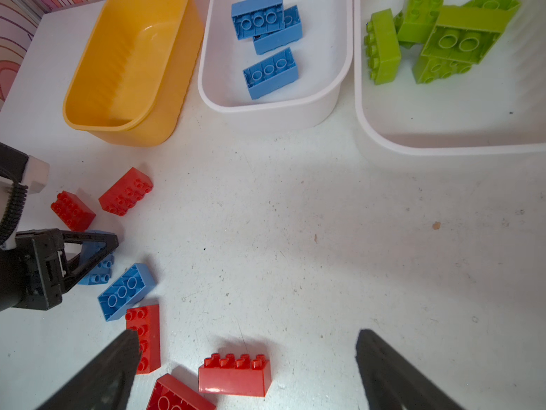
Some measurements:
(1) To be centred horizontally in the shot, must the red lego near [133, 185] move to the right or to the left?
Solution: Right.
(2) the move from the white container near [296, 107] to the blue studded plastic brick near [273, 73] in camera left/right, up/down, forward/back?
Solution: Left by 0.6 in, up by 2.6 in and forward by 2.6 in.
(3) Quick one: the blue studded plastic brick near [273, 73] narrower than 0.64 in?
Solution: No.
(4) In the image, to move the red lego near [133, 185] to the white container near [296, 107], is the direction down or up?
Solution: Up.
